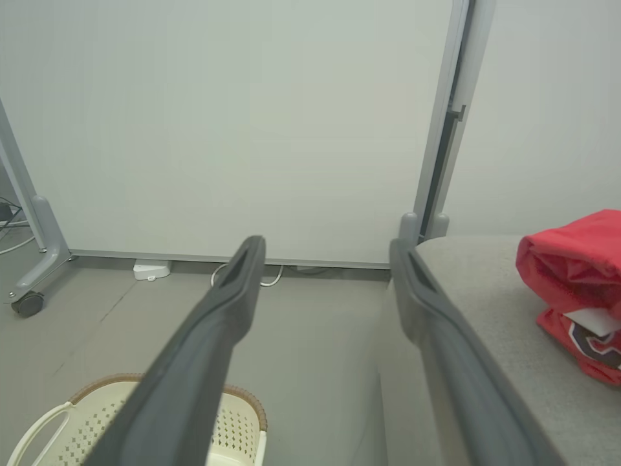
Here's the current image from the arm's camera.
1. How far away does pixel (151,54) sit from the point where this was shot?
About 62.8 cm
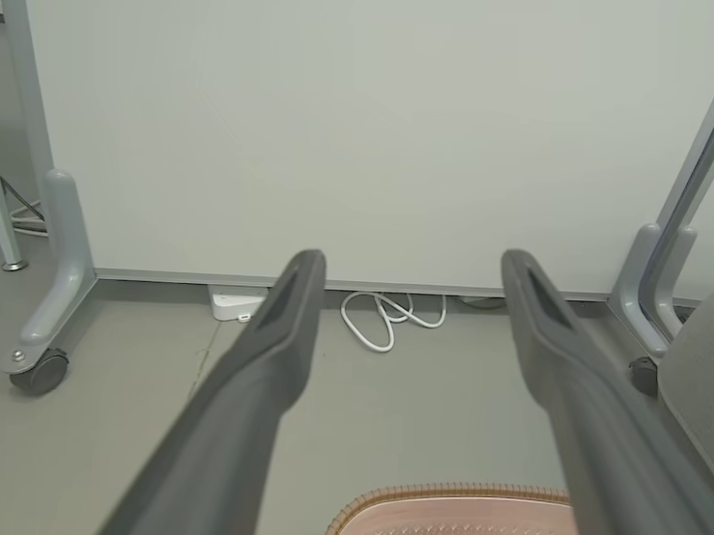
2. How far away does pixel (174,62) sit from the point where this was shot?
About 61.7 cm
